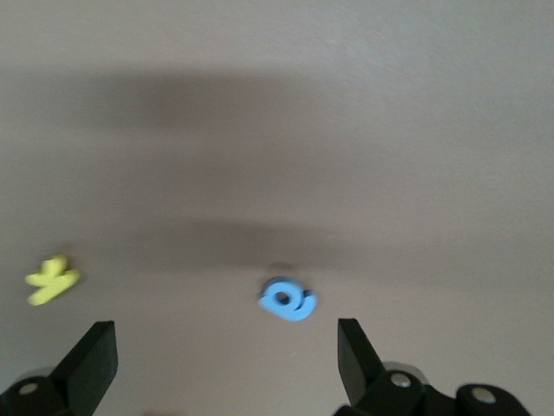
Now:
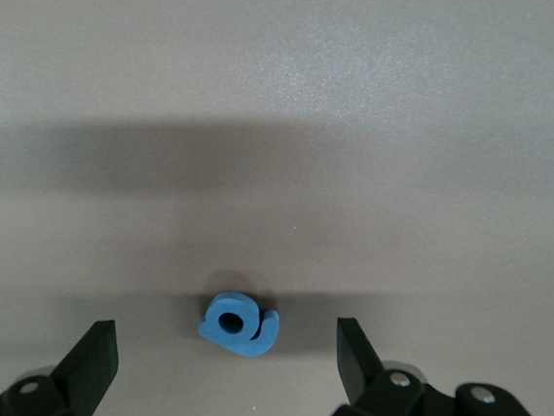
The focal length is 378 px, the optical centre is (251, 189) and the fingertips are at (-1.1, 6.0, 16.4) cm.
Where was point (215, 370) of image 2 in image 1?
[269, 326]
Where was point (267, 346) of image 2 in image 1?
[307, 313]
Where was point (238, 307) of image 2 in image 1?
[287, 288]
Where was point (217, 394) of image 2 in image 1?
[268, 343]
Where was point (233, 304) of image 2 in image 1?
[283, 286]
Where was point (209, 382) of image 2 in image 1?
[263, 336]
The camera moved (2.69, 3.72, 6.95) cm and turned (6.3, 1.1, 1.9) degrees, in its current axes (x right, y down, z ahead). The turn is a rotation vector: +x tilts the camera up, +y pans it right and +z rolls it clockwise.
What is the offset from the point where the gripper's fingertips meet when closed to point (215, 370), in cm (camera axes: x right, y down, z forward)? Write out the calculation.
In image 1: (269, 326)
Lens distortion: small
Without the rotation = (269, 326) rotated by (-6.3, -1.1, -1.9) degrees = (268, 374)
Parallax in x = 268 - 215 = 53 px
Pixels from centre = 268 - 251 = 17 px
Depth = (focal length * move right - pixels from centre * move ahead) / parallax = (378 * 2.69 - 17 * 6.95) / 53 = (1016.82 - 118.15) / 53 = 898.67 / 53 = 17.0 cm
Right of the camera = (x - centre x) * depth / focal length = (215 - 251) * 17.0 / 378 = -1.6 cm
Down from the camera = (y - centre y) * depth / focal length = (370 - 189) * 17.0 / 378 = 8.1 cm
Offset = (right, down, depth) - fingertips = (-1.6, 8.1, 17.0) - (-1.1, 6.0, 16.4) = (-0.5, 2.1, 0.6) cm
If I closed now, would that point be between the fingertips? no
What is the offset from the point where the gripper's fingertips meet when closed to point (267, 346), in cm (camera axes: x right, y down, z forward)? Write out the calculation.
In image 1: (307, 313)
Lens distortion: small
Without the rotation = (307, 313) rotated by (-6.3, -1.1, -1.9) degrees = (307, 359)
Parallax in x = 307 - 267 = 40 px
Pixels from centre = 307 - 251 = 56 px
Depth = (focal length * move right - pixels from centre * move ahead) / parallax = (378 * 2.69 - 56 * 6.95) / 40 = (1016.82 - 389.2) / 40 = 627.62 / 40 = 15.7 cm
Right of the camera = (x - centre x) * depth / focal length = (267 - 251) * 15.7 / 378 = 0.7 cm
Down from the camera = (y - centre y) * depth / focal length = (346 - 189) * 15.7 / 378 = 6.5 cm
Offset = (right, down, depth) - fingertips = (0.7, 6.5, 15.7) - (-1.1, 6.0, 16.4) = (1.8, 0.5, -0.7) cm
If I closed now, would that point be between the fingertips? yes
